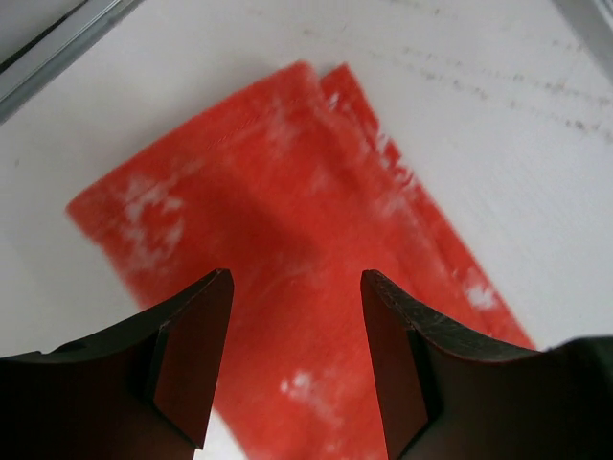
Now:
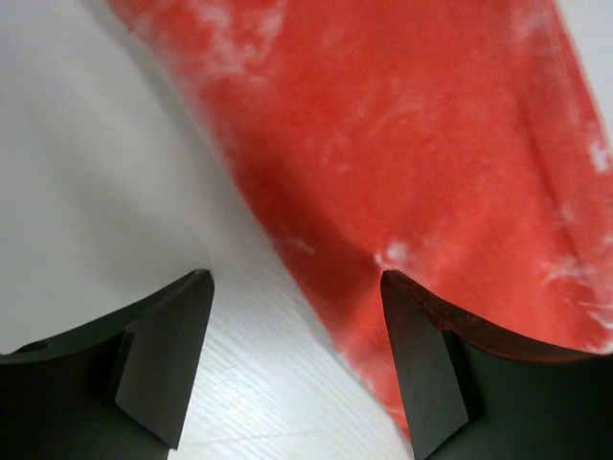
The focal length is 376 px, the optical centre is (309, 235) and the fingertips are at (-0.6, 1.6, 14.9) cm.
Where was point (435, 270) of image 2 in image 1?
[336, 396]
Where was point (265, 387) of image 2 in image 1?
out of view
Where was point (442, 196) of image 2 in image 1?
[336, 336]
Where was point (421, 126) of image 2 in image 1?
[312, 282]
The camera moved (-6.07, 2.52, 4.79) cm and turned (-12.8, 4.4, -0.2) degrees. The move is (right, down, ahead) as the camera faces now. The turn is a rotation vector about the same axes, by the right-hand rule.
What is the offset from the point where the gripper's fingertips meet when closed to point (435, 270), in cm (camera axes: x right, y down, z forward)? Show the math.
Same point in image 1: (336, 396)
Lens distortion: small
Corrected for the turn = (336, 396) rotated by (12.8, -4.4, 0.2) degrees = (306, 304)
Parallax in x = 306 - 435 = -129 px
Pixels from centre = 306 - 309 = -3 px
Depth = (focal length · move right - pixels from centre · move ahead) / parallax = (376 · (-6.07) - (-3) · 4.79) / (-129) = (-2282.32 - (-14.37)) / (-129) = -2267.95 / (-129) = 17.6 cm
Right of the camera = (x - centre x) · depth / focal length = (435 - 309) · 17.6 / 376 = 5.9 cm
Down from the camera = (y - centre y) · depth / focal length = (270 - 235) · 17.6 / 376 = 1.6 cm
From the fingertips = (right, down, depth) - fingertips = (5.9, 1.6, 17.6) - (-0.6, 1.6, 14.9) = (6.5, 0.0, 2.7) cm
Between the fingers? no
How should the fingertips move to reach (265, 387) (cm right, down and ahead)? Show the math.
Same point in image 1: out of view, so can't triangulate
Depth by eye ≈ 17.2 cm
Right of the camera = (x - centre x) · depth / focal length = (265 - 309) · 17.2 / 376 = -2.0 cm
Down from the camera = (y - centre y) · depth / focal length = (387 - 235) · 17.2 / 376 = 7.0 cm
From the fingertips = (right, down, depth) - fingertips = (-2.0, 7.0, 17.2) - (-0.6, 1.6, 14.9) = (-1.4, 5.4, 2.3) cm
Between the fingers? no
